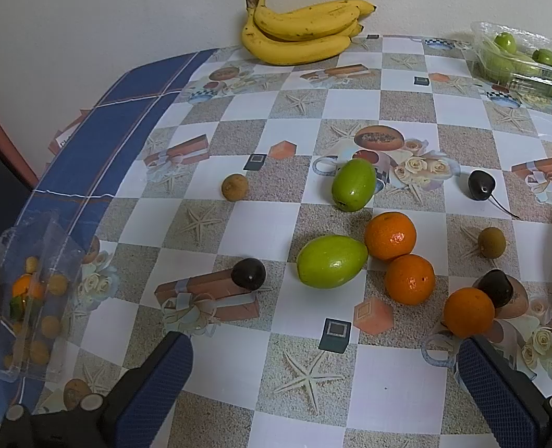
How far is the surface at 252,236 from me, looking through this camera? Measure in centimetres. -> ~29.4 centimeters
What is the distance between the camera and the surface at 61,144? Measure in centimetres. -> ~78.3 centimeters
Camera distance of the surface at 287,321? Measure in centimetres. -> ~24.0 centimeters
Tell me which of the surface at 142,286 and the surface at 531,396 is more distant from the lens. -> the surface at 142,286
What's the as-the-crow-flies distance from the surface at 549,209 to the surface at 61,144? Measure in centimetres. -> ~109.4 centimeters
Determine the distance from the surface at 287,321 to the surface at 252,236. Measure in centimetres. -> ~8.9 centimeters
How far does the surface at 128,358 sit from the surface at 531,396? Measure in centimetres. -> ~29.6 centimeters
